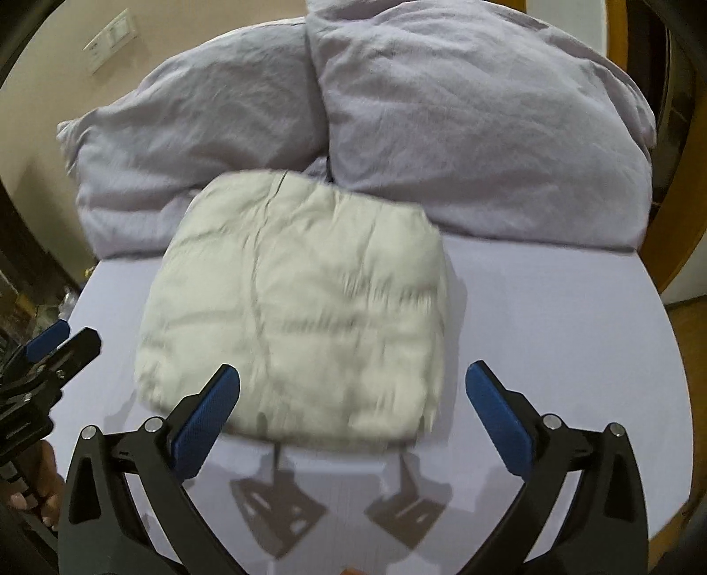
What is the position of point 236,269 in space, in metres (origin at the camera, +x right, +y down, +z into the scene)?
(-0.087, -0.013, 0.193)

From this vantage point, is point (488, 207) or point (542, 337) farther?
point (488, 207)

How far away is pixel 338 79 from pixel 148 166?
1.045 ft

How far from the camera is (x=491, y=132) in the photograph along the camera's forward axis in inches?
9.26

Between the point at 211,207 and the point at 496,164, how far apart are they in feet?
1.013

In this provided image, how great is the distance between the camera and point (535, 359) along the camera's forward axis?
0.205 meters

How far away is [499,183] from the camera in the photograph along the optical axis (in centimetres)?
27.3

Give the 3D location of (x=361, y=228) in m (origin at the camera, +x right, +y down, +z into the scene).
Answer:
(0.007, -0.044, 0.204)

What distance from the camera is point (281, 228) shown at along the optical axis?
0.210 meters

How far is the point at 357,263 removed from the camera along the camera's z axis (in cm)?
19.0

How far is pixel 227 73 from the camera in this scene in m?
0.244

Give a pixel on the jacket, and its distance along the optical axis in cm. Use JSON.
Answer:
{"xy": [300, 300], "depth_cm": 17.5}

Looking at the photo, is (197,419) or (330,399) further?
(330,399)

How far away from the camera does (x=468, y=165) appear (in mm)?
268

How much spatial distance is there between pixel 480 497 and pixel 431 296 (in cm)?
15.3

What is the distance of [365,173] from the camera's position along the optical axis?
323 mm

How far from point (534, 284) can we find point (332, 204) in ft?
0.798

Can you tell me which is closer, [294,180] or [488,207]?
[294,180]
